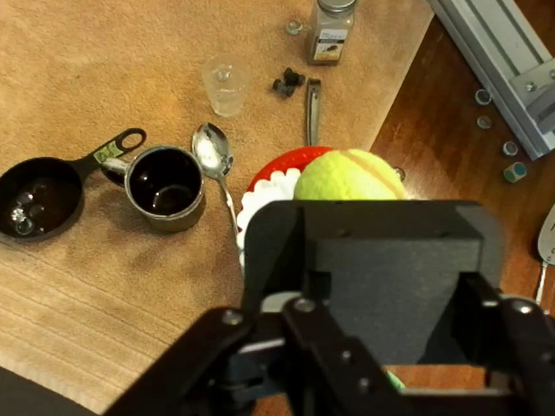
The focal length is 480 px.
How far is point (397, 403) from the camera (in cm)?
8.2
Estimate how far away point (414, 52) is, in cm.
62.7
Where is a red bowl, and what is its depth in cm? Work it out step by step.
Position in the image: (297, 157)
Opposite edges: (254, 176), (331, 148)
Span in pixels = √((331 - 254)² + (176 - 148)²) = 82 px
Real span ≈ 7.8 cm
Distance = focal length · real span / span in pixels = 480 · 7.8 / 82 = 45.7 cm
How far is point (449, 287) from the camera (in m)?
0.148
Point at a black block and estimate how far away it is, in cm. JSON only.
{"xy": [395, 264], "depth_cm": 14.5}
